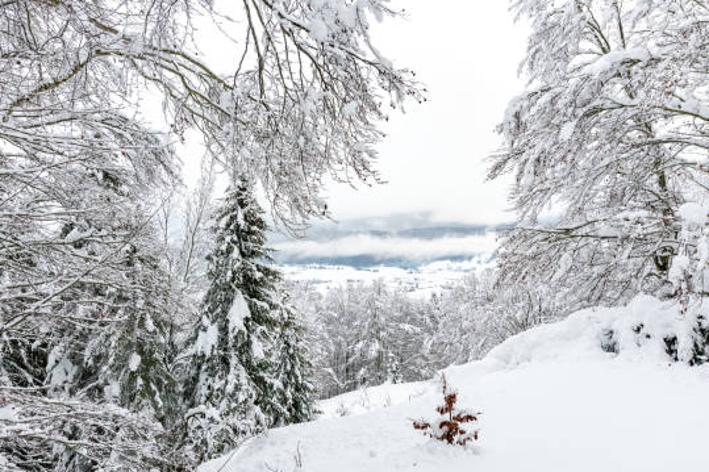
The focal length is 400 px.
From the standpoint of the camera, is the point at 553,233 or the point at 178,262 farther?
the point at 178,262

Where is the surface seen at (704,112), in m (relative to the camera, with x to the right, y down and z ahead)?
(4.73, -1.67, 5.38)

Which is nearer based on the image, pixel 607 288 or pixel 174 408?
pixel 607 288

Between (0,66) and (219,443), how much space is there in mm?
8889

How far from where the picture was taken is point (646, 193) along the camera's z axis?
23.4 feet

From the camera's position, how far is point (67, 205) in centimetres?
336

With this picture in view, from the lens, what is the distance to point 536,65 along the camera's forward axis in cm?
786

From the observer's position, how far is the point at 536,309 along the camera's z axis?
18662 millimetres

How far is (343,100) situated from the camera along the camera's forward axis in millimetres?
2774

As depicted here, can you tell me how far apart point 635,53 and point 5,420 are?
23.8ft

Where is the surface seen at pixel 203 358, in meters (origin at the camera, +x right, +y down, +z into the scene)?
(-4.08, 3.31, 10.86)

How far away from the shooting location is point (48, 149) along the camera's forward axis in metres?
2.85

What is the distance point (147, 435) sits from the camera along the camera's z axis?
3.16 m

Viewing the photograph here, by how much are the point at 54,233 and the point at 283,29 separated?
2834 mm

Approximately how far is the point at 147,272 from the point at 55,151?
67.8 inches

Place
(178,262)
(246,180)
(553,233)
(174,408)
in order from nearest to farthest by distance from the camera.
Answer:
(246,180), (553,233), (174,408), (178,262)

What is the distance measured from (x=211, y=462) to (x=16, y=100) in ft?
18.0

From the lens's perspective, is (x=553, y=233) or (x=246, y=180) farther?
(x=553, y=233)

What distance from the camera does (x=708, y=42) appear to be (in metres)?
4.53

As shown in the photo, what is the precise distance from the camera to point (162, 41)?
323cm

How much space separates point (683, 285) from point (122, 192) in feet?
21.4

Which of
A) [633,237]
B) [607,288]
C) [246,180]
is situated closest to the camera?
[246,180]

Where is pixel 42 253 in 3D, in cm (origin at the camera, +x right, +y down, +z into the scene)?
(-263, 15, 344)
